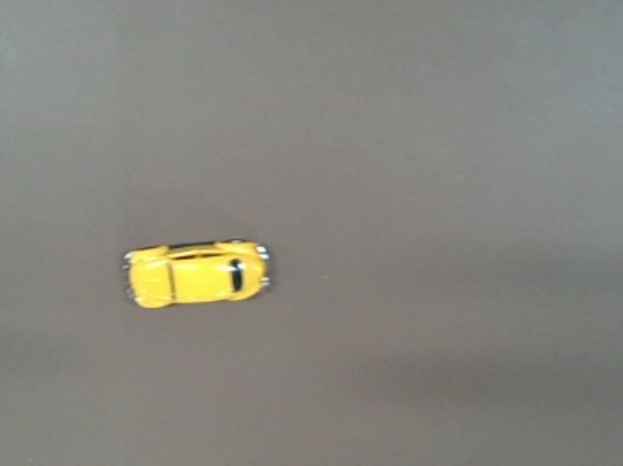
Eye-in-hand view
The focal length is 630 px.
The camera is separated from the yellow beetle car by 0.47 metres.
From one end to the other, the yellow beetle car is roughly 0.11 metres.
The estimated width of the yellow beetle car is 0.04 metres.
